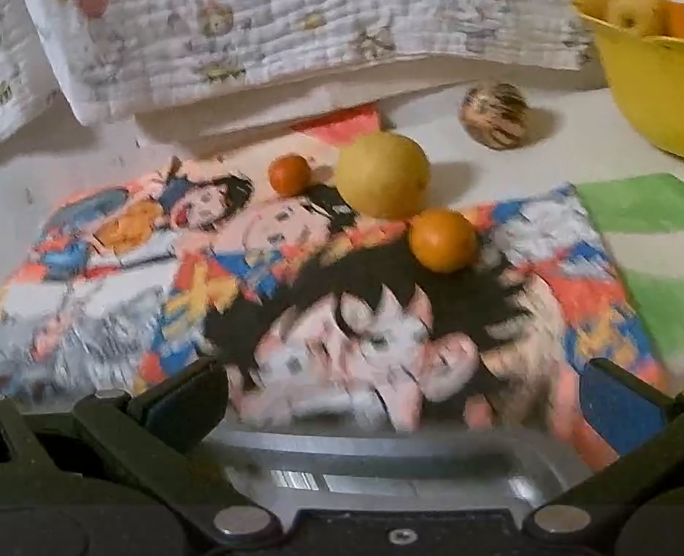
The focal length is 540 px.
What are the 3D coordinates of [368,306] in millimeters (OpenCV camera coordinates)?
(14, 15, 287)

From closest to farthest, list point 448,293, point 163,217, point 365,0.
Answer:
point 448,293 < point 365,0 < point 163,217

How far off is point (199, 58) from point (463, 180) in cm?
23.0

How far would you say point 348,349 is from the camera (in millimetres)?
268

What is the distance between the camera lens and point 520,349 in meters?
0.234

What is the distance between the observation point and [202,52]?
40.4 centimetres

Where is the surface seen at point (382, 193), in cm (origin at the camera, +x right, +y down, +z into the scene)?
(2.4, -5.1, 32.8)

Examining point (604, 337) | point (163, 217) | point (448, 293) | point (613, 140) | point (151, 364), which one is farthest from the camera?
point (163, 217)

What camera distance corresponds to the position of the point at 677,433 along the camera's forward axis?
7.1cm

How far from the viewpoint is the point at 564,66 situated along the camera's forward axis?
379 mm

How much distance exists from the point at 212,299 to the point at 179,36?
0.217 metres

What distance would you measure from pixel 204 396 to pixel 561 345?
16.3 cm

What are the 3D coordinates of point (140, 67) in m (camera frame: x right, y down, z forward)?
(-0.166, -0.164, 0.395)

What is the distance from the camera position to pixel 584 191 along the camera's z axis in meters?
0.305

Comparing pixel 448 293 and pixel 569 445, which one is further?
pixel 448 293

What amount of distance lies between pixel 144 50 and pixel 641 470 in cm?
43.6

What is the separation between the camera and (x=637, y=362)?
19.1cm

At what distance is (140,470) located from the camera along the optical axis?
69 millimetres

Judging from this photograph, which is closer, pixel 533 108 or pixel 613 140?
pixel 613 140

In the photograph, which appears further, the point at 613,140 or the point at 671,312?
the point at 613,140

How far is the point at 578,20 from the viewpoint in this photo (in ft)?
1.150

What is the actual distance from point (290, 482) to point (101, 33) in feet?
1.175

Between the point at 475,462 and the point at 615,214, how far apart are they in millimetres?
174
